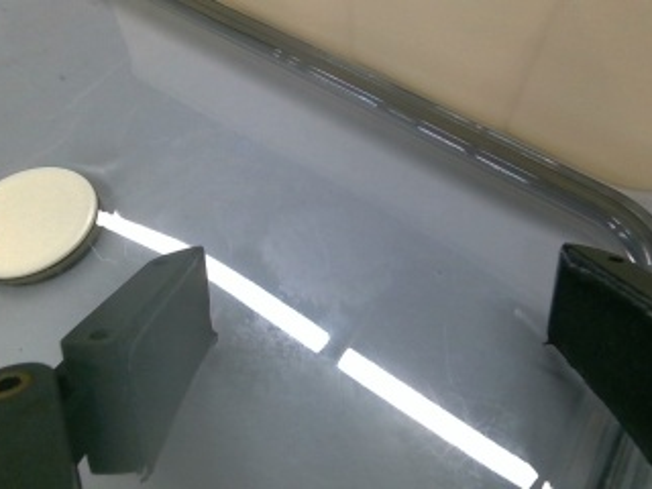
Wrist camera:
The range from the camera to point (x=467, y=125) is 138 millimetres.
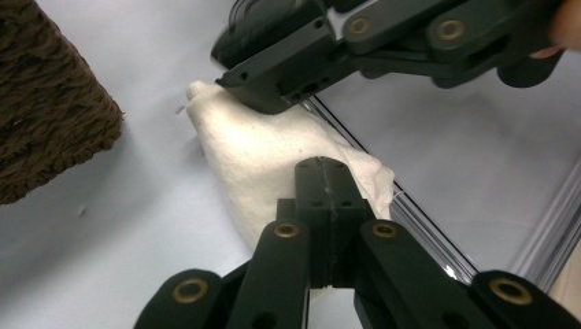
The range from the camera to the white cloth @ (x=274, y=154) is 93 millimetres.
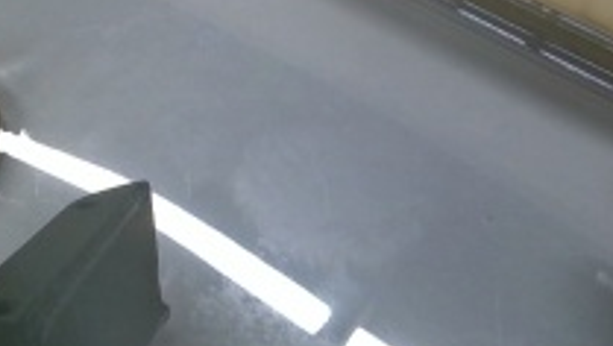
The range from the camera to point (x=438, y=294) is 106 millimetres.
